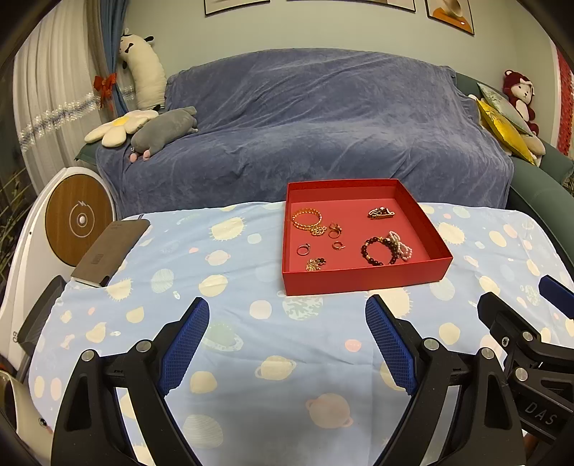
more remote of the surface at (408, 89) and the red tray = surface at (408, 89)
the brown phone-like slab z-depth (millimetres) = 389
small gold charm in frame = True.
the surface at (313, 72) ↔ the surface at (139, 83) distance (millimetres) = 1339
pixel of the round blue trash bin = No round blue trash bin visible.
